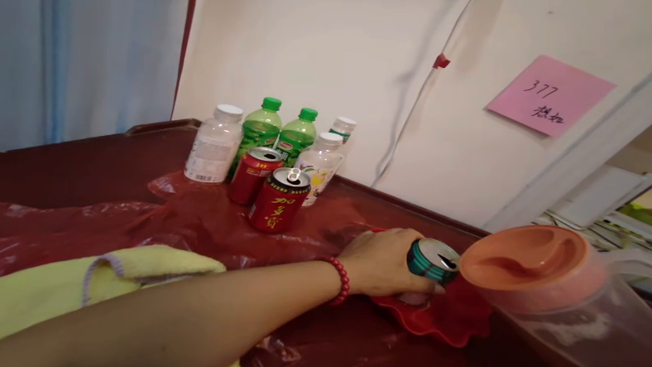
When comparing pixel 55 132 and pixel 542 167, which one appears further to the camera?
pixel 542 167

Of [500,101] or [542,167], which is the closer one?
[500,101]

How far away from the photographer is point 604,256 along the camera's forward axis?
0.236 m

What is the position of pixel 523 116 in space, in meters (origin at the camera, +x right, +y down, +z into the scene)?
(0.368, -0.163, 0.450)

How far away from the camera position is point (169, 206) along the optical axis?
1.274 ft

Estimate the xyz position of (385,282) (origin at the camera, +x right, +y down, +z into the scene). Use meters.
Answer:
(0.062, 0.131, 0.296)

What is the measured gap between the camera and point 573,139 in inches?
18.11

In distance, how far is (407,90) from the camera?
46.7cm

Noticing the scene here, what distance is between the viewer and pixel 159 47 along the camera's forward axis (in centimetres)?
44.0

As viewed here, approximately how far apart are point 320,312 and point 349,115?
42.3cm

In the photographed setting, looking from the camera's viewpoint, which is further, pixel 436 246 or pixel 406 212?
pixel 406 212

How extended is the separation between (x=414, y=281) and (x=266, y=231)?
8.16 inches

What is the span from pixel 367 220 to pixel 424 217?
0.512ft

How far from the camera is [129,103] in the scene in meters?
0.486

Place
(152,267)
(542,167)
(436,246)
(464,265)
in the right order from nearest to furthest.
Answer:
(152,267) < (464,265) < (436,246) < (542,167)

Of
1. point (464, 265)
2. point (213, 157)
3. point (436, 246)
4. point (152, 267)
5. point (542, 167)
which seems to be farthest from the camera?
point (542, 167)

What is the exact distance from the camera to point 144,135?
544 millimetres

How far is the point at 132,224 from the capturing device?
344 mm

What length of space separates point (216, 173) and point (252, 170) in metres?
0.092

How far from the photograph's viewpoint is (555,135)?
46.1cm

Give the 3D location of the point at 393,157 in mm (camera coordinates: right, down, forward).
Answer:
(149, -76, 559)

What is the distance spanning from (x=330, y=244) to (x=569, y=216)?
562 millimetres

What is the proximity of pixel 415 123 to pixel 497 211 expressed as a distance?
0.321 meters
